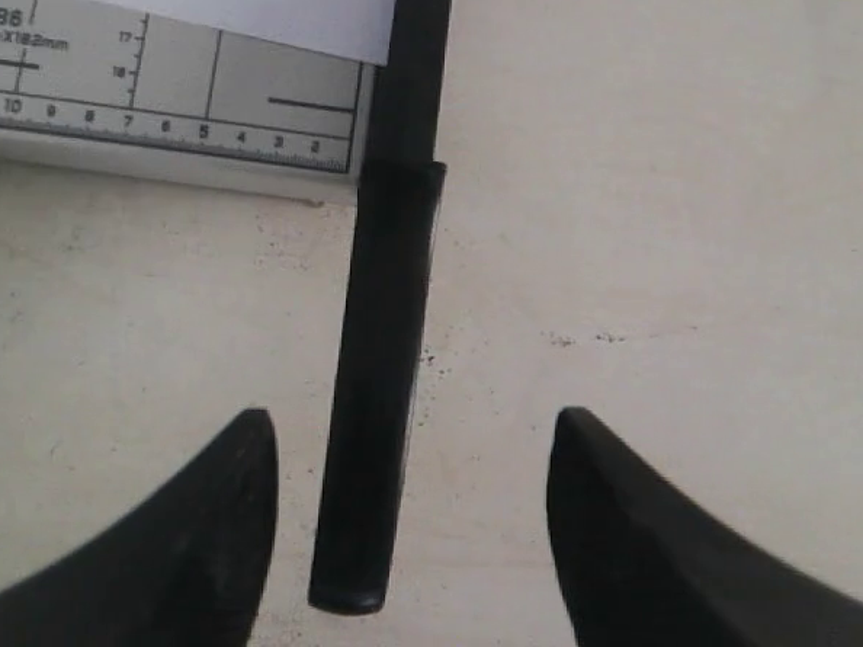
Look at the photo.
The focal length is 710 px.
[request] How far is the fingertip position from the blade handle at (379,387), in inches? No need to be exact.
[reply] 1
